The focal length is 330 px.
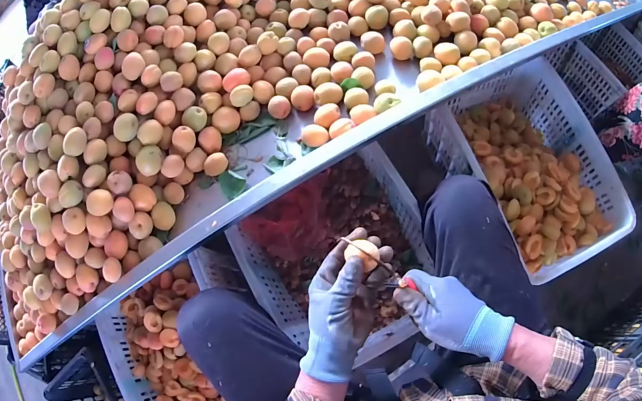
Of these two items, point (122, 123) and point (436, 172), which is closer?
point (122, 123)

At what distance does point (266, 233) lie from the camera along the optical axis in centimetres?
74.9

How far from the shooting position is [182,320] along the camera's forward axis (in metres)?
0.402

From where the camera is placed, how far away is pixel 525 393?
30.1 cm

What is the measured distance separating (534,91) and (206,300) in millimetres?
937

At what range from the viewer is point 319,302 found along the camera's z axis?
35.1cm

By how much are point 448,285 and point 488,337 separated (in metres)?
0.072

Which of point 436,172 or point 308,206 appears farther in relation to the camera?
point 436,172

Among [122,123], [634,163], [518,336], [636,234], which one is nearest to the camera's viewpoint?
[518,336]

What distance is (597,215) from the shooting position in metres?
0.587

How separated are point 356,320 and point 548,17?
2.304 ft

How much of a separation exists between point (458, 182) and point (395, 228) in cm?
40.7

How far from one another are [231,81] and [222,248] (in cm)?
49.2

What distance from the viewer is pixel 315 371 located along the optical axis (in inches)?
12.83

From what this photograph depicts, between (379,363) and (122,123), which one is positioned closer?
(122,123)

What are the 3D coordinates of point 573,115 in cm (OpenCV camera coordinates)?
(61.4, -22.0, 61.6)

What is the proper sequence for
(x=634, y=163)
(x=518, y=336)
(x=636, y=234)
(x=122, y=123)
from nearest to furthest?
(x=518, y=336) → (x=122, y=123) → (x=636, y=234) → (x=634, y=163)

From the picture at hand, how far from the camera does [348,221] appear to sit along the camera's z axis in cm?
77.8

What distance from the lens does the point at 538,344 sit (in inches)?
10.58

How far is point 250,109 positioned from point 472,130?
58.1cm

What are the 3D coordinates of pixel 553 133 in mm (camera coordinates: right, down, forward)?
(632, -194, 726)

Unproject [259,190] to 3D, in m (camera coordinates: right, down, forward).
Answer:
(-0.087, -0.014, 0.459)

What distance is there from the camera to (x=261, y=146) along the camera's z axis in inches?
21.80
